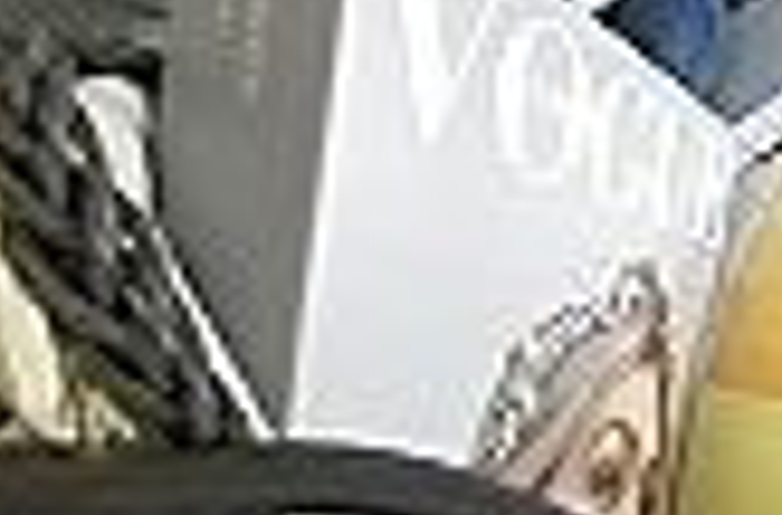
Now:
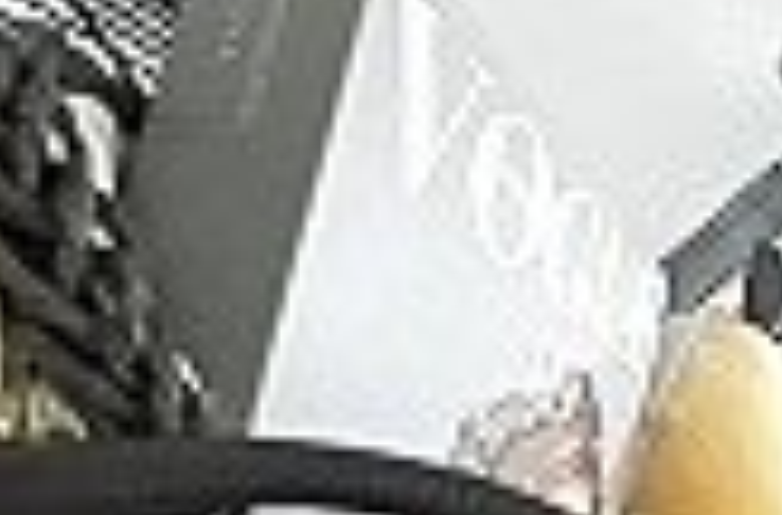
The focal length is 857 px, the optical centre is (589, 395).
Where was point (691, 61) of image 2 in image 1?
out of view
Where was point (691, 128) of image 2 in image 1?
out of view
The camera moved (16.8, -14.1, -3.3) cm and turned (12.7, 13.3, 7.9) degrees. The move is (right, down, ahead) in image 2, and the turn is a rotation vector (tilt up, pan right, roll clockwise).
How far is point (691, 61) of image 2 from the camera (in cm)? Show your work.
Same point in image 1: out of view, so can't triangulate
Estimated depth ≈ 119.1 cm
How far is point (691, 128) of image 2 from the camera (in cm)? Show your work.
Same point in image 1: out of view, so can't triangulate
Estimated depth ≈ 134.8 cm
